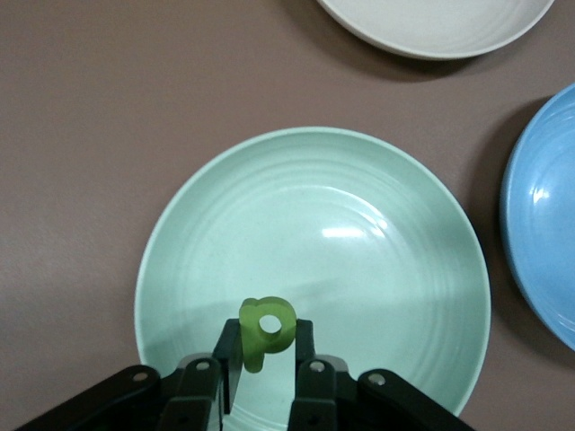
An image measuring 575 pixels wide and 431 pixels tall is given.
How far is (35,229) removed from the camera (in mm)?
202

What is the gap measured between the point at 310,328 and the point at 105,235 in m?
0.136

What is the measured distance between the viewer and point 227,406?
5.05 inches

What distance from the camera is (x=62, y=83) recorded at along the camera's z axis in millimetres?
211

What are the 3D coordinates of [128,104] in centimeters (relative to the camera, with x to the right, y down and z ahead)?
(-10.1, -7.1, 21.5)

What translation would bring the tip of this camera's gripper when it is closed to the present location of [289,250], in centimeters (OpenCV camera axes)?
(1.0, -4.3, 5.0)

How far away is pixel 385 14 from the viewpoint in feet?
0.773

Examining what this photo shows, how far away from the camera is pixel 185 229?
19.6 centimetres

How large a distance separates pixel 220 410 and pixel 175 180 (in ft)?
0.462

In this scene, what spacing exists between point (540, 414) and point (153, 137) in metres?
0.307

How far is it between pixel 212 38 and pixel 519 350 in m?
0.289

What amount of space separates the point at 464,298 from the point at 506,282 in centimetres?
4.7

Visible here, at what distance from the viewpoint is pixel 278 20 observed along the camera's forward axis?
23.1 cm

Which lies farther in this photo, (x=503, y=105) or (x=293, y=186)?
(x=503, y=105)

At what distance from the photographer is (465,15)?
0.243m

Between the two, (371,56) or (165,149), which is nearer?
(165,149)

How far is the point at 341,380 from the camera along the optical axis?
0.119 meters

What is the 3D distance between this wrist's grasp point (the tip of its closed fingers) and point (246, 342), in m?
0.024

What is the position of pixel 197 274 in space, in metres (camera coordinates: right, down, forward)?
(-0.054, 0.032, 0.203)

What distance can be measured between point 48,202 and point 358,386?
200mm

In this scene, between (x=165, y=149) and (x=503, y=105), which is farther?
(x=503, y=105)

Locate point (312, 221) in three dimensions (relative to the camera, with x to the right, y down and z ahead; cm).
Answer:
(1.4, 0.1, 21.7)

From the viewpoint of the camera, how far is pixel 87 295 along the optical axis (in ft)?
0.664

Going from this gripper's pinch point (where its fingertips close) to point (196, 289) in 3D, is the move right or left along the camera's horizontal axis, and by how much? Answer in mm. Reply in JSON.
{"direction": "left", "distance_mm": 44}

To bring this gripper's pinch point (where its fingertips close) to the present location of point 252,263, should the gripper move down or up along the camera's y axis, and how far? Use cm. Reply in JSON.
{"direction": "up", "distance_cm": 3.6}
